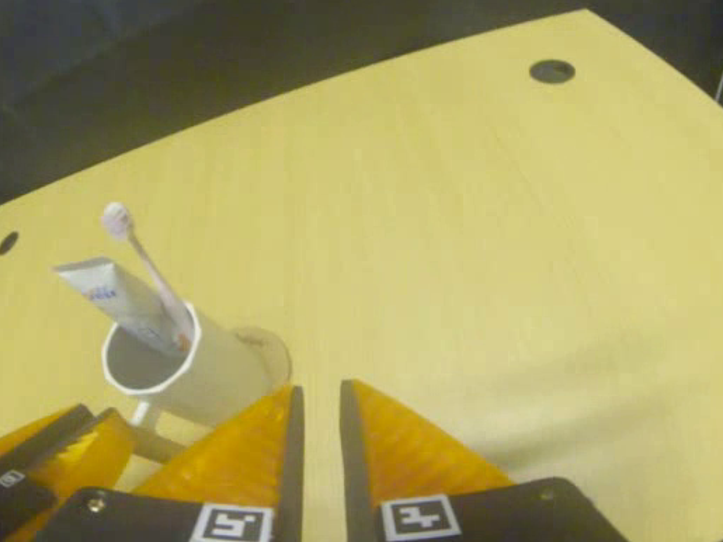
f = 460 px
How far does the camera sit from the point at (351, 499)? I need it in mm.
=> The point at (351, 499) sits about 91 millimeters away.
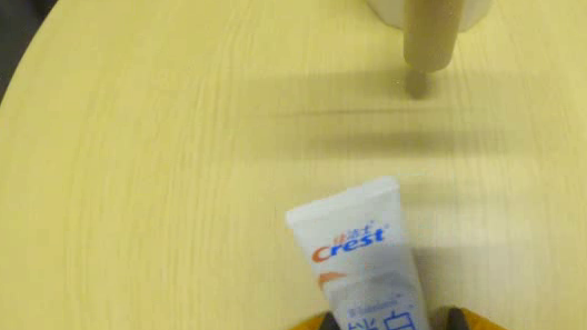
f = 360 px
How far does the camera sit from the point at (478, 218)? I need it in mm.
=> The point at (478, 218) sits about 147 millimeters away.
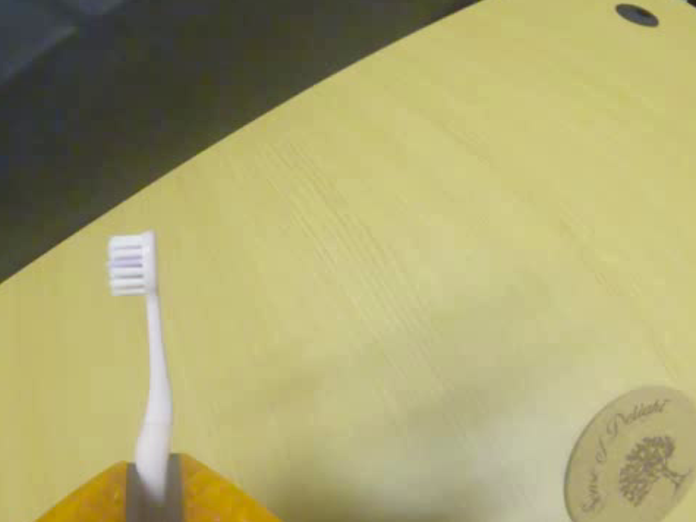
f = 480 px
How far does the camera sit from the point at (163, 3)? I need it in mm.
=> The point at (163, 3) sits about 376 millimeters away.
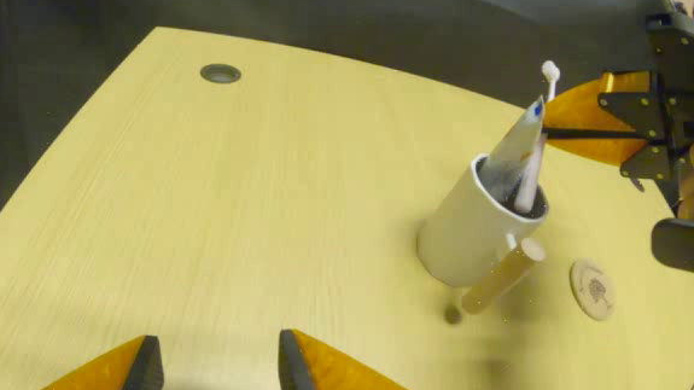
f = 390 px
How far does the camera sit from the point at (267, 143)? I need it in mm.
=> The point at (267, 143) sits about 466 millimeters away.
